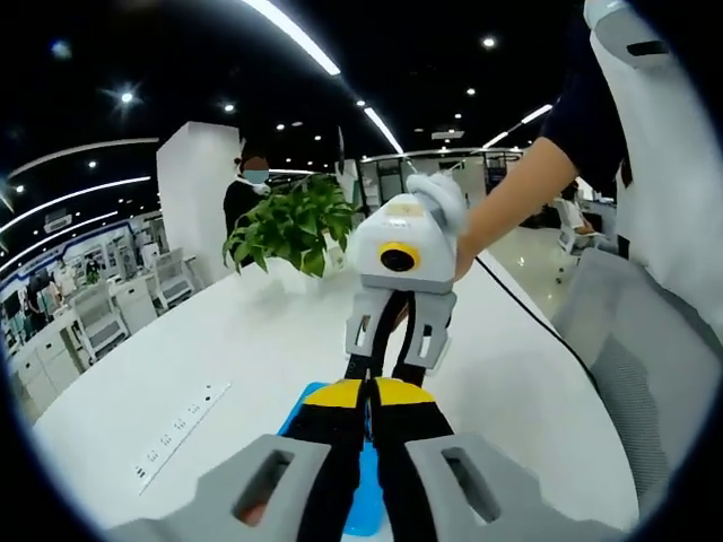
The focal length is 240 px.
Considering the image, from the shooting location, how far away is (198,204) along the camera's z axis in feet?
7.815

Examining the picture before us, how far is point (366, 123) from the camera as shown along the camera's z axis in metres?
4.238

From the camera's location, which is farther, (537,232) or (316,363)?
(537,232)

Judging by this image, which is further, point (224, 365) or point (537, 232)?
point (537, 232)

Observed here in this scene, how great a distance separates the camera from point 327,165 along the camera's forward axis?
488.4 cm

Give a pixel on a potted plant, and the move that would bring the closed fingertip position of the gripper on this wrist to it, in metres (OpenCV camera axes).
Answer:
[288, 227], offset (-0.199, -0.171, 0.457)

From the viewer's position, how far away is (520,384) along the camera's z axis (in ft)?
0.817

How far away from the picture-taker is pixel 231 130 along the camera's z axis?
9.099 ft

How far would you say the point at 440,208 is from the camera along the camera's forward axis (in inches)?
6.08

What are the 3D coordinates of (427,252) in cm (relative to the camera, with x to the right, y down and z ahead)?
(3.9, -1.3, 15.0)

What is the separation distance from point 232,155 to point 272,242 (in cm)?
336.7

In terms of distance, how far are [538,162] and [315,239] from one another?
1.731ft

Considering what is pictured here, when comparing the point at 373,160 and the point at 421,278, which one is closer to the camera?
the point at 421,278

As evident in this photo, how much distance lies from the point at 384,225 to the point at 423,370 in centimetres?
10.4

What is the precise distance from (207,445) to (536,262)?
353.8 centimetres

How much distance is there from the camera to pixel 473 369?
0.304 meters

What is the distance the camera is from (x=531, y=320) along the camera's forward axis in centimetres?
37.5

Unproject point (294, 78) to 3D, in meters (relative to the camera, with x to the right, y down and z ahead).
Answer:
(-0.964, -2.598, 2.305)

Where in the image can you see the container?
(367,501)
